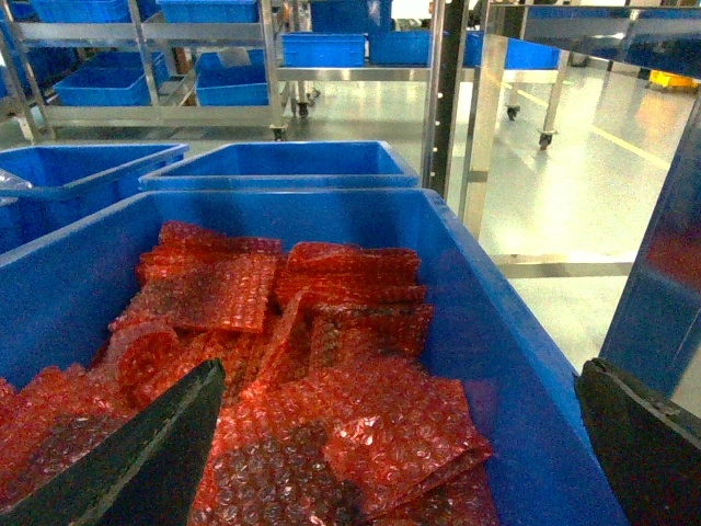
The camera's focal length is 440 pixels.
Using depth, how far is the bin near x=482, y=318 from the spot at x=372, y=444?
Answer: It comes to 0.099 meters.
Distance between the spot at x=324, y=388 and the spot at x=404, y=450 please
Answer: I get 0.070 meters.
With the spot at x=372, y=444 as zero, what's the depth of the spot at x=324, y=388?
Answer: 0.044 meters more distance.
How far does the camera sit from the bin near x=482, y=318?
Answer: Looks like 0.266 meters.
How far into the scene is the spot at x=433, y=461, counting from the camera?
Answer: The depth is 0.224 meters.
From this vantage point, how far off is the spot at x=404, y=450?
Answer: The spot at x=404, y=450 sits about 0.229 meters away.
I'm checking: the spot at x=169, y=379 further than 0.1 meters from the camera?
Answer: yep
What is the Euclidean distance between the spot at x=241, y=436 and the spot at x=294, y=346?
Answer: 0.102 meters or so.
